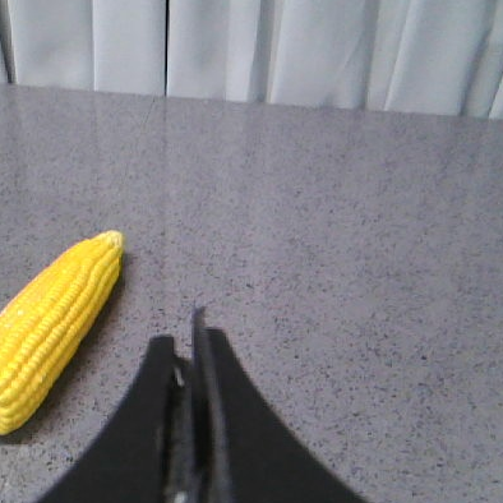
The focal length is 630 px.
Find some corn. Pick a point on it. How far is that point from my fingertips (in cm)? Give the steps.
Where the fingertips would meet: pixel (193, 382), depth ≈ 11.7 cm
Corn: pixel (7, 372), depth ≈ 33.5 cm
Ahead = object depth - fingertip depth = 33.5 - 11.7 = 21.8 cm
Right of the fingertips ≈ -9.3 cm
Down from the fingertips ≈ 5.4 cm
Distance = sqrt(ahead^2 + right^2 + down^2) = sqrt(21.8^2 + (-9.3)^2 + 5.4^2) = 24.3 cm
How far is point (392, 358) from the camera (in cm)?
41.4
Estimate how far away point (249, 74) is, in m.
0.75
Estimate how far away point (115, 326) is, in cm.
43.1
